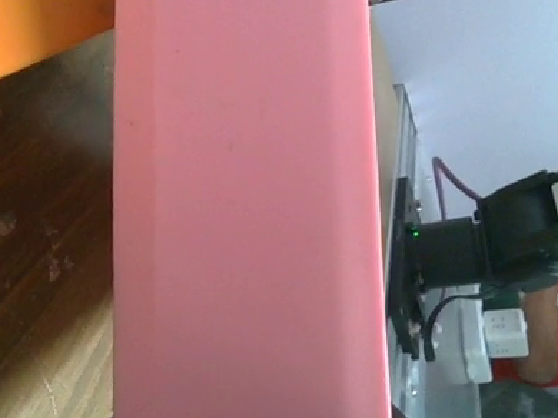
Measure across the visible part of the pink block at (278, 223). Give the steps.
True size ≈ 2.9 cm
Opposite edges: (115, 223), (378, 223)
Size in pixels = 378 - 115 = 263 px
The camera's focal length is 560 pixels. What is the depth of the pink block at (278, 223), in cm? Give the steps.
Depth = focal length · true size / size in pixels = 560 · 2.9 / 263 = 6.2 cm
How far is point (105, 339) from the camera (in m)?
0.141
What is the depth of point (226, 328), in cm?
6.0
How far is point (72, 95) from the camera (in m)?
0.145
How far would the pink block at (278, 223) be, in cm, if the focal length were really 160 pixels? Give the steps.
Depth = focal length · true size / size in pixels = 160 · 2.9 / 263 = 1.8 cm
